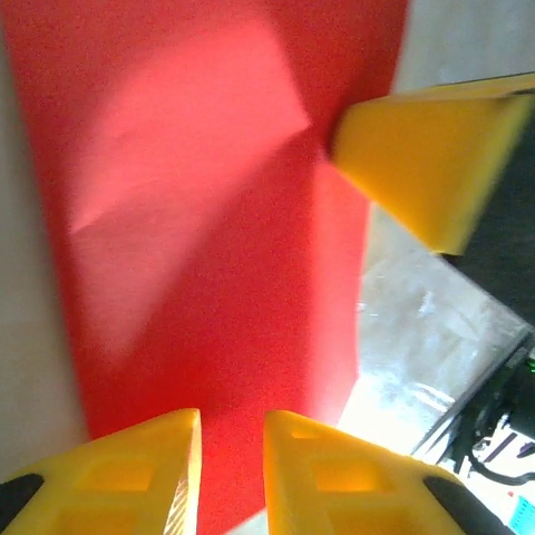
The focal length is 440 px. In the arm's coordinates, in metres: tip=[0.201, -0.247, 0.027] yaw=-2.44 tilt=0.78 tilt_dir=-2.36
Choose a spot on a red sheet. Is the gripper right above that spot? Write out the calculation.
Red sheet: at (207, 227)
Going straight down, the gripper lands at: (188, 398)
Gap right in the image ≈ 0.006 m
Gap up in the image ≈ 0.041 m
Image right, in the arm's axes = (cos(yaw), sin(yaw)) = (cos(-2.44), sin(-2.44)) = (-0.764, -0.645)
Image up, in the arm's axes = (-sin(yaw), cos(yaw)) = (0.645, -0.764)
Move = gap right × image right + gap up × image up = 0.006 × (-0.764, -0.645) + 0.041 × (0.645, -0.764) = (0.022, -0.035) m
Goal = tip + move = (0.201, -0.247) + (0.022, -0.035) = (0.223, -0.282) m
Length of the move = √(0.022² + (-0.035)²) = 0.041 m
Lined up (within 0.02 m)? 0.041 ≥ 0.02, so no
